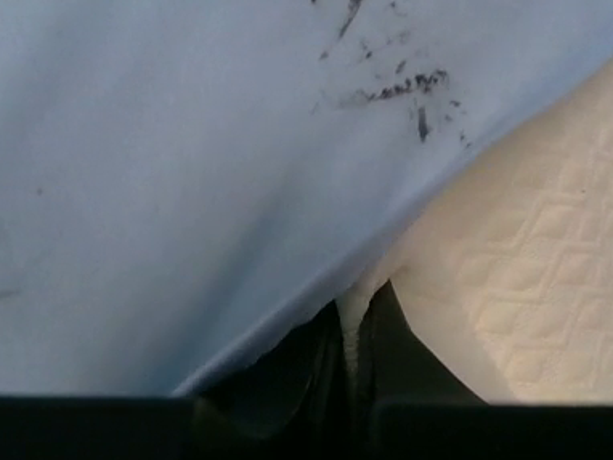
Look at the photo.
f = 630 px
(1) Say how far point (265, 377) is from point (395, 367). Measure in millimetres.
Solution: 18 mm.
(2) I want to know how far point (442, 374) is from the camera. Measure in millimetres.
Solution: 87 mm.
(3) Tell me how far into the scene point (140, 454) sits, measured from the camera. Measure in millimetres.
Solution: 34 mm.
